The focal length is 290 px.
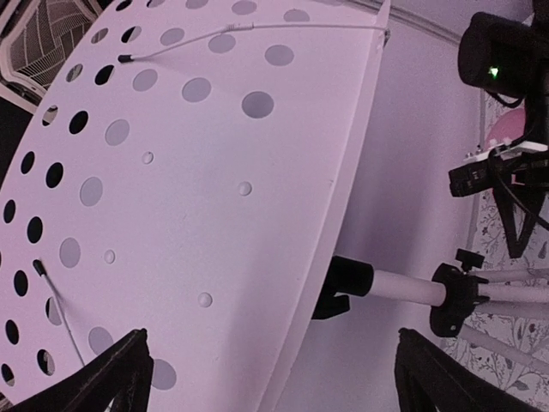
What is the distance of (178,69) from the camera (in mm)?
179

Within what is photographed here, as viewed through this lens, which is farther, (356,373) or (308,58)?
(356,373)

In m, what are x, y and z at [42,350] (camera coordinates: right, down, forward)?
(-0.160, 0.103, 0.142)

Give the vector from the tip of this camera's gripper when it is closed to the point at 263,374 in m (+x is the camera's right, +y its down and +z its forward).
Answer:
(-0.005, 0.036, 0.037)

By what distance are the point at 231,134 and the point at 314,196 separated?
5.9 cm

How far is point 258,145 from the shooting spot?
0.16m

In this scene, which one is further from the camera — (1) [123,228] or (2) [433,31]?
(2) [433,31]

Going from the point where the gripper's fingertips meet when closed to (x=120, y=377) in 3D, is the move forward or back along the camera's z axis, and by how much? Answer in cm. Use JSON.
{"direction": "back", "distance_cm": 2.2}

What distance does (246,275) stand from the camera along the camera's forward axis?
0.14m

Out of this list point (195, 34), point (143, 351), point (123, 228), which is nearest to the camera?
point (143, 351)

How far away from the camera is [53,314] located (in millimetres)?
147

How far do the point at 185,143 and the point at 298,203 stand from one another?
0.07 metres

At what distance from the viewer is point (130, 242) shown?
0.506 ft

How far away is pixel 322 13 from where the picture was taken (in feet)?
0.60

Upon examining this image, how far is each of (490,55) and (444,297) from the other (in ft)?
0.65

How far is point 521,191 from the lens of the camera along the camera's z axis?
0.22m

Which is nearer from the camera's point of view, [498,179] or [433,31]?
[498,179]

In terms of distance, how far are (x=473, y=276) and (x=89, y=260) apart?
266 millimetres

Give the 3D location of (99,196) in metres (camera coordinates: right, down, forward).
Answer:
(-0.109, -0.004, 0.163)

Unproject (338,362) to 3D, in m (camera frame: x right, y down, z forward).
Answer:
(0.146, 0.354, 0.569)

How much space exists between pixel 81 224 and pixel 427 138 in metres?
0.69

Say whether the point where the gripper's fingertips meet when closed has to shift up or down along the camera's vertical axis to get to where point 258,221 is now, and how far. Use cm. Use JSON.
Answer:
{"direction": "up", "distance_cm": 4.2}

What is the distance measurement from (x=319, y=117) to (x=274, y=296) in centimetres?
10.0

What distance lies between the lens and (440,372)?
2.50 inches

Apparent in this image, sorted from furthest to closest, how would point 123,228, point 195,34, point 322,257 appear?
point 195,34, point 123,228, point 322,257

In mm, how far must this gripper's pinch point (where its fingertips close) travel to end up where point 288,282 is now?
49

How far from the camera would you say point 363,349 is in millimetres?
572
